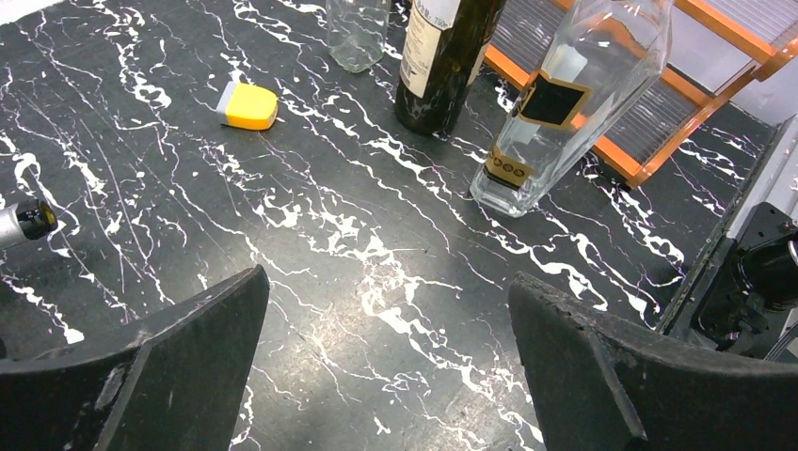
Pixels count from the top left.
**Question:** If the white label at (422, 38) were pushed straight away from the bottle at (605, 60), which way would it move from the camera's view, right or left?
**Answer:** left

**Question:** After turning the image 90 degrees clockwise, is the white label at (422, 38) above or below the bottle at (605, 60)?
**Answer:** above

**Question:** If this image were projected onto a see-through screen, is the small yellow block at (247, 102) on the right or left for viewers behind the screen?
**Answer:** right

